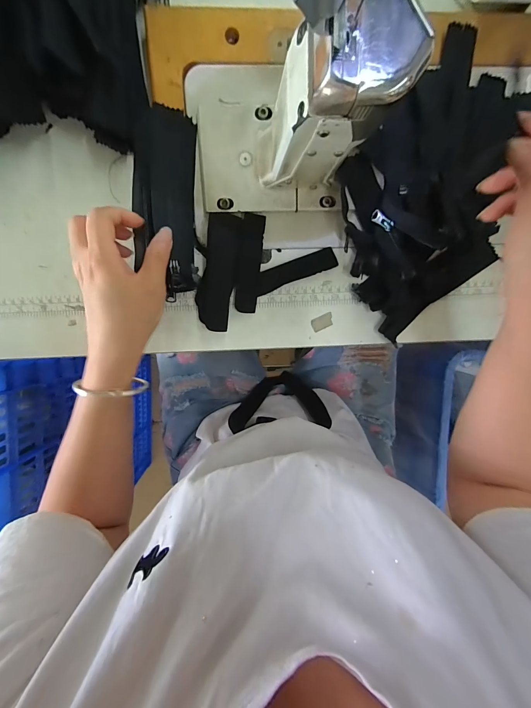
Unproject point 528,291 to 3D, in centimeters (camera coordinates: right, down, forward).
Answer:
(19.8, -4.7, 23.0)

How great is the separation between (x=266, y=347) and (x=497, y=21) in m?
0.436

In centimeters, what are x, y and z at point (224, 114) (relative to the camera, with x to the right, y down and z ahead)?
(-4.3, -25.0, 31.9)

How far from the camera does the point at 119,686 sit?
15.0 cm

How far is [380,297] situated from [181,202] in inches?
9.60

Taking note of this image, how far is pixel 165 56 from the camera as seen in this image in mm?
310

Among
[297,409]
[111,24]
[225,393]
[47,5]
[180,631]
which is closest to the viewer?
[180,631]

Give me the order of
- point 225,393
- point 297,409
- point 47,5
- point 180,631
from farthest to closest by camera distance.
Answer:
point 225,393 → point 297,409 → point 47,5 → point 180,631

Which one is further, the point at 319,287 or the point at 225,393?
the point at 225,393

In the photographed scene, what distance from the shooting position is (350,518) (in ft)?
0.765

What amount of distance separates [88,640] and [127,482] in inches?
7.25

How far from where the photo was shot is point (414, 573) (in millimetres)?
195

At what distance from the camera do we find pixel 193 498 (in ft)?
0.797

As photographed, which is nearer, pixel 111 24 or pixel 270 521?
pixel 270 521

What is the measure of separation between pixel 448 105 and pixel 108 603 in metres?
0.526

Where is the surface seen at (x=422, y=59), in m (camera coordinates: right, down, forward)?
(0.086, -0.162, 0.168)

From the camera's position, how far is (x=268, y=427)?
364mm

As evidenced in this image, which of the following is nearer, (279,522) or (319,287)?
(279,522)

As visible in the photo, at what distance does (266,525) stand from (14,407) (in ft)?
1.534

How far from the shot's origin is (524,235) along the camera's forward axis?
22.2 centimetres

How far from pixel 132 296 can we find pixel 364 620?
0.282 meters

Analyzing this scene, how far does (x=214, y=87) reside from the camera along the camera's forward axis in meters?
0.316

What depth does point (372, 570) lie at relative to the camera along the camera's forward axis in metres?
0.205
